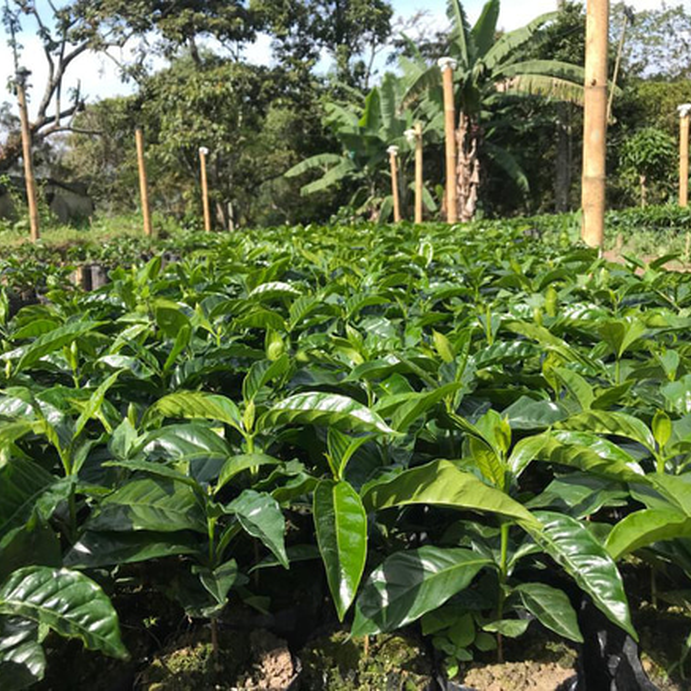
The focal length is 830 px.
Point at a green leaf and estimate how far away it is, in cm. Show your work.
Pixel: (445, 492)
Edges: (366, 489), (532, 514)
Apparent span = √((532 − 366)² + (514 − 489)²) = 168 px
Actual span ≈ 12.6 cm
Depth = focal length × actual span / apparent span = 830 × 12.6 / 168 = 62.2 cm
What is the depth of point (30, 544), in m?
0.623
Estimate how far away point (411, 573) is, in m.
0.638
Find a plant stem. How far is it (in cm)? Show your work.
Pixel: (502, 589)
Edges: (498, 663), (505, 524)
Apparent span = √((505 − 498)² + (663 − 524)²) = 139 px
Actual span ≈ 10.9 cm
Depth = focal length × actual span / apparent span = 830 × 10.9 / 139 = 65.1 cm
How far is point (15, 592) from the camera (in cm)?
60.6
